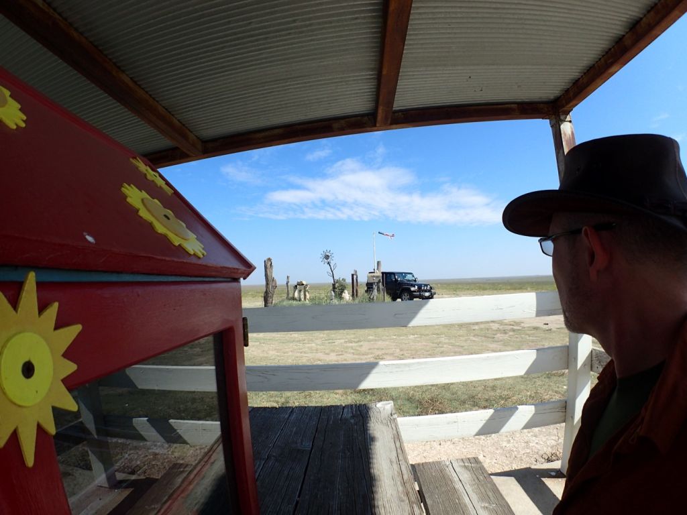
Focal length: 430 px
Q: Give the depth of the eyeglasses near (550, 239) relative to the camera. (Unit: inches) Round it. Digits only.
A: 25
